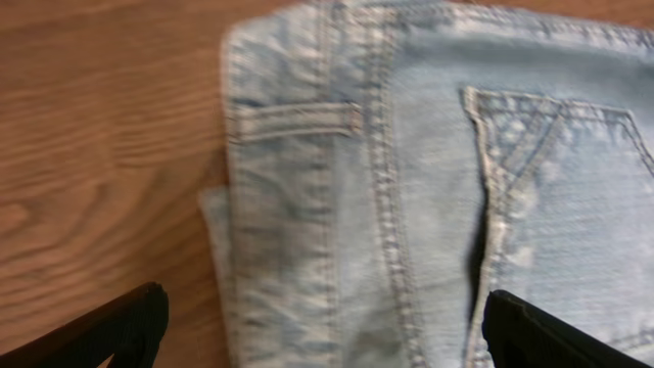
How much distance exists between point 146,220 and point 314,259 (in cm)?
8.9

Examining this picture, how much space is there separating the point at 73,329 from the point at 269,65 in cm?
15.1

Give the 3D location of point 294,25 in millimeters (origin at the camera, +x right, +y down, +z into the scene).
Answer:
(-19, -89, 185)

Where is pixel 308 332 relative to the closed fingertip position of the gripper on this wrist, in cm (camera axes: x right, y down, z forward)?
(-1.0, 4.4, 7.9)

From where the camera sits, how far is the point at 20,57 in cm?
17.0

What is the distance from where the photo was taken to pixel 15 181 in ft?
0.546

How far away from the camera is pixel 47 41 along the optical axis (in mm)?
172

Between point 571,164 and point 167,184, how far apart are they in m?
0.222

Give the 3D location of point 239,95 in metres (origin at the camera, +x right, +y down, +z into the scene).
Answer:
(-0.048, -0.048, 0.179)

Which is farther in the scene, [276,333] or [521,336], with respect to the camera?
[276,333]

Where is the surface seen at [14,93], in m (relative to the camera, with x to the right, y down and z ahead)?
(-0.161, -0.047, 0.169)

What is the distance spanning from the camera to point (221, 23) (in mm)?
181

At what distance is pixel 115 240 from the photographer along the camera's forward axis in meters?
0.170

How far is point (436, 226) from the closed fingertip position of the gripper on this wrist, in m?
0.099

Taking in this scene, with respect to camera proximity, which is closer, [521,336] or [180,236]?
[521,336]

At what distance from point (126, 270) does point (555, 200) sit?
0.760 ft

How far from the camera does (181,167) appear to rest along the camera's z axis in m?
0.175

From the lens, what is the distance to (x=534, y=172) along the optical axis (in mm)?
182

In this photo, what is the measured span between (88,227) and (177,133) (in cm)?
6.6

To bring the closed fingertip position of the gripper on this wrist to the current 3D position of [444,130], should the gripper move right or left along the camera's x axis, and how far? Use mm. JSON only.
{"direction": "right", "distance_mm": 64}

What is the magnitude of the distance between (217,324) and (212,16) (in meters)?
0.165

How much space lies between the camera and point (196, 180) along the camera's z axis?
17.5 centimetres

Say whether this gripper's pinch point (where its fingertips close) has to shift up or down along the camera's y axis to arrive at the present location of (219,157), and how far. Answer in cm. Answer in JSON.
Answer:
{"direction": "up", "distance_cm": 4.8}

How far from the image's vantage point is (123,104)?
0.570 ft

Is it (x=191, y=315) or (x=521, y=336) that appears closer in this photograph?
(x=521, y=336)
